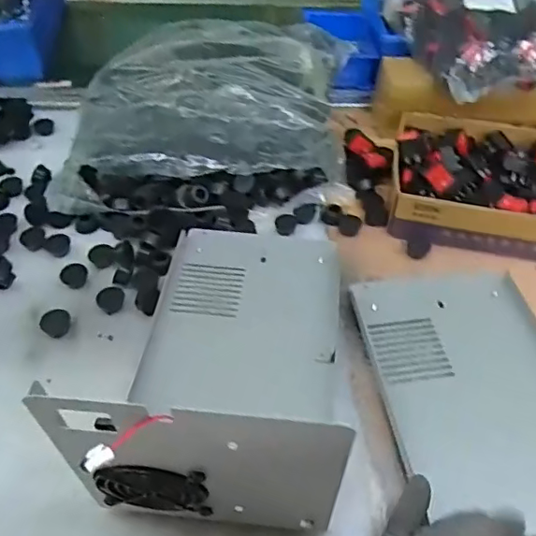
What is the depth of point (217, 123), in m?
0.617
